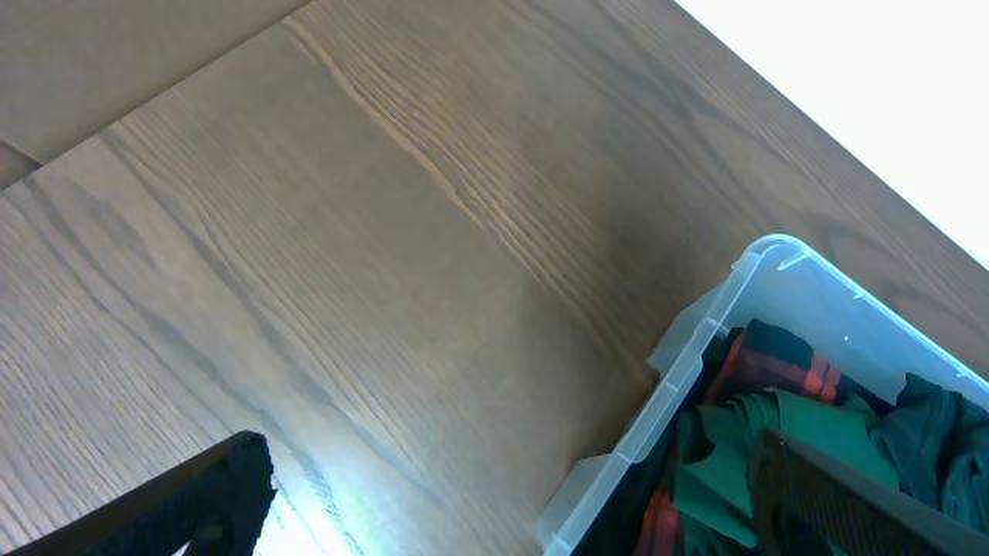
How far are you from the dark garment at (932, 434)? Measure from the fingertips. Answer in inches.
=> 13.7
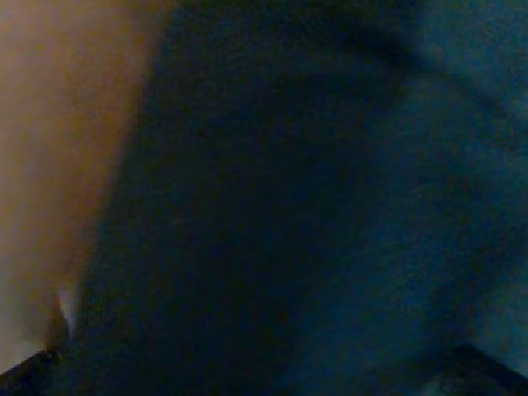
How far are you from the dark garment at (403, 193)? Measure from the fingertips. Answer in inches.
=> 2.2
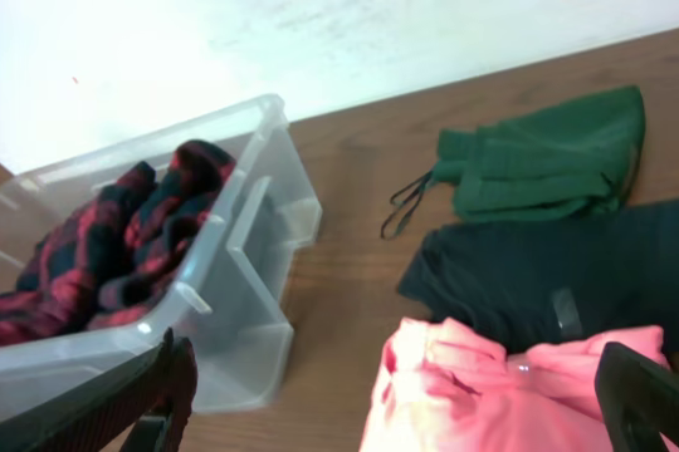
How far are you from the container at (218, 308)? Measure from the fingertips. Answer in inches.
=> 8.1
